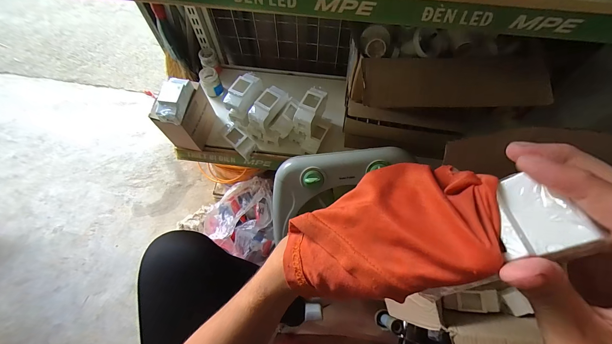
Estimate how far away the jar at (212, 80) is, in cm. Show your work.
Opposite edges: (204, 67), (216, 97)
Physical size: about 9.1 cm
Size in pixels = sqrt((216 - 204)^2 + (97 - 67)^2) = 32 px
Focal length: about 270 px
Distance from the camera = focal length * physical size / size in pixels = 270 * 9.1 / 32 = 76.8 cm
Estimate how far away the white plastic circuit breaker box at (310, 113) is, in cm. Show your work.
Opposite edges: (321, 89), (299, 132)
Physical size: about 11.6 cm
Size in pixels = sqrt((321 - 299)^2 + (132 - 89)^2) = 48 px
Distance from the camera = focal length * physical size / size in pixels = 270 * 11.6 / 48 = 65.2 cm
